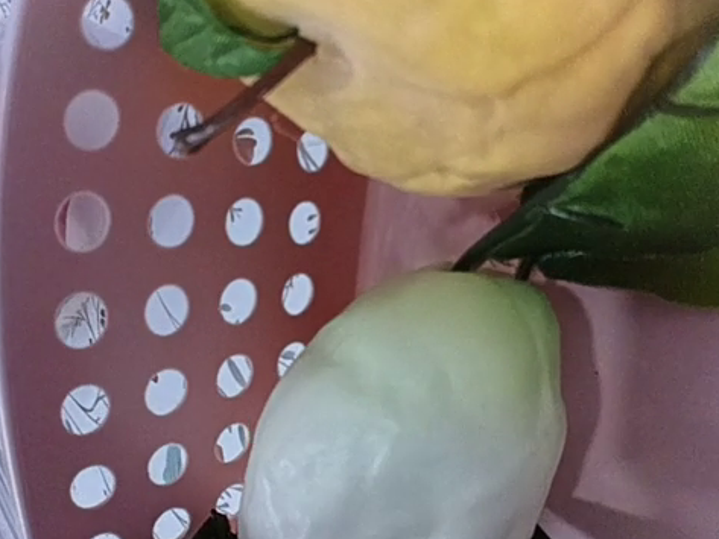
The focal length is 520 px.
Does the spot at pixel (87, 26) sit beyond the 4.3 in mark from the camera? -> no
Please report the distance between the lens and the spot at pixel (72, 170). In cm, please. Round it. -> 7 cm
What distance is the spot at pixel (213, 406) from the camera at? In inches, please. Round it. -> 4 in
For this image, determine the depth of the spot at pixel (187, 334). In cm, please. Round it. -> 9 cm
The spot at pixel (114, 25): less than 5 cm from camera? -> no
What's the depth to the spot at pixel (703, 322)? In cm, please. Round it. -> 8 cm
